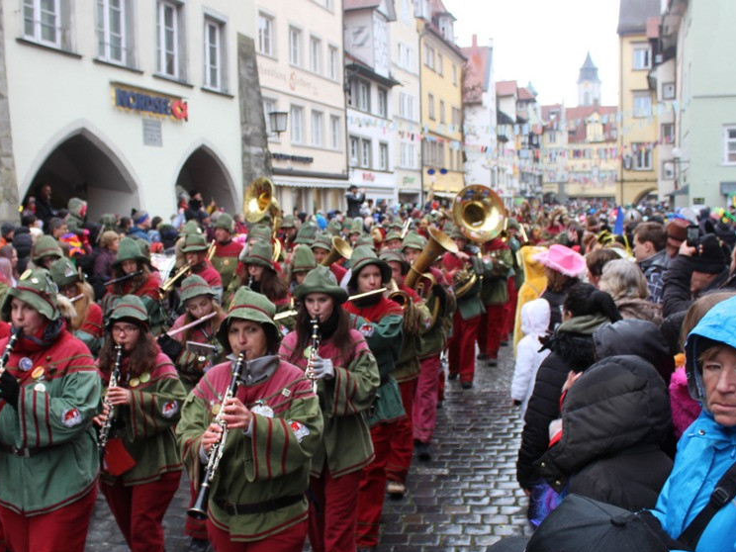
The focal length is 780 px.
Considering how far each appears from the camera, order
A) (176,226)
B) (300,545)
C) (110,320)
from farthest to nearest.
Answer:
(176,226), (110,320), (300,545)

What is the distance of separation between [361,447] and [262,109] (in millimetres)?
19489

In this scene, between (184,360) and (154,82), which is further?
(154,82)

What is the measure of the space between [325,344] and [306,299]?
0.31 metres

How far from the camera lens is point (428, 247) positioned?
7.60m

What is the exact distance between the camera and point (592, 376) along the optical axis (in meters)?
2.83

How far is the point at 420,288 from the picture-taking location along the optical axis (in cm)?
767

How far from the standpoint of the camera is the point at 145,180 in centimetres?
1806

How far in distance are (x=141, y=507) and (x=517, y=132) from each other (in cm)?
7740

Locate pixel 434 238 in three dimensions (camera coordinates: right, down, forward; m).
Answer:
(0.65, -0.36, 7.74)

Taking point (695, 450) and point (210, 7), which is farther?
point (210, 7)

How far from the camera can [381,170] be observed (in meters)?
37.8

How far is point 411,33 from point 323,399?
1617 inches

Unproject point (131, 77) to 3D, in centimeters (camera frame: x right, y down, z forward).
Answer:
(-527, -441, 1731)

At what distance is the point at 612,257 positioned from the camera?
7.01 metres

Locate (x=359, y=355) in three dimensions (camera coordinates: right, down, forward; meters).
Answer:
(-0.05, 0.49, 4.79)

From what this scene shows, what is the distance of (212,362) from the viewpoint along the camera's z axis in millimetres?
5763

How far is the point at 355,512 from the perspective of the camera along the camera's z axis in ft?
15.0

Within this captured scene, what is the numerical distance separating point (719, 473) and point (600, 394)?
0.49 meters

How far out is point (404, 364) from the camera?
21.5ft

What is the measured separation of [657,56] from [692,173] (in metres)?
19.5

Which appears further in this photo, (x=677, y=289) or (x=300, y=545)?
(x=677, y=289)

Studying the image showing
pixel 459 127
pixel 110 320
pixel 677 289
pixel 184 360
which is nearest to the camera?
pixel 110 320
